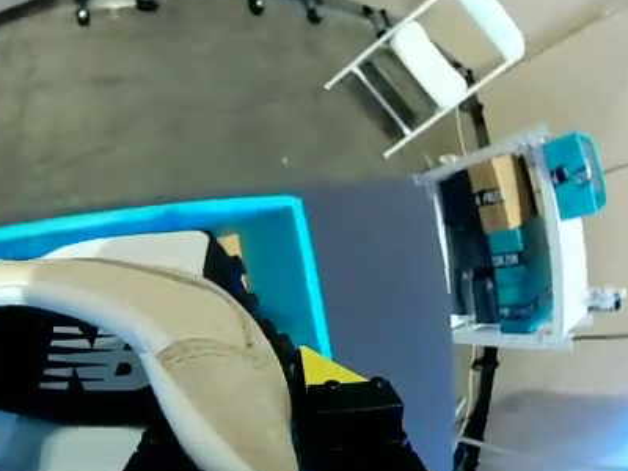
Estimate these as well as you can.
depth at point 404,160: 1606 mm
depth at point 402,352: 436 mm
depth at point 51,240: 163 mm
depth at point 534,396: 1340 mm
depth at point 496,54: 1834 mm
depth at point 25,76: 786 mm
